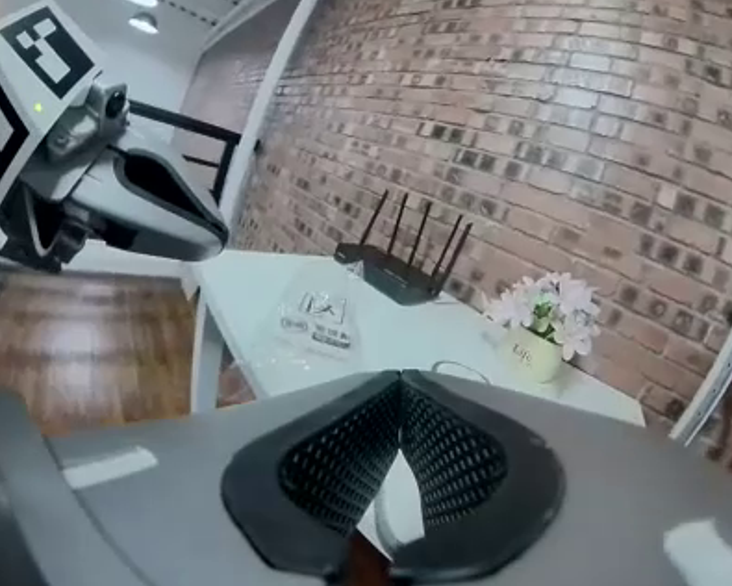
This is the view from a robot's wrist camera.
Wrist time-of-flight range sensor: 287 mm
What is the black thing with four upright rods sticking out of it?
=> It looks like a Wi-Fi router with four antennas.
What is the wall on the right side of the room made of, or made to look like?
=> The wall has a reddish-brown brick pattern.
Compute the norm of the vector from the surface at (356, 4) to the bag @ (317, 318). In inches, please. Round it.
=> 64 inches
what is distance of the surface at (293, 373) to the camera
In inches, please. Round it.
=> 13 inches
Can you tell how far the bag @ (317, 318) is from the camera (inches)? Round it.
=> 17 inches
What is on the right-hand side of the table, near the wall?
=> It is a small pale yellow pot holding white and pale pink flowers.
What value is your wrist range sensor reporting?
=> My wrist range sensor is reporting 287 mm.
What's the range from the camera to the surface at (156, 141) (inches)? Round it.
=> 6 inches
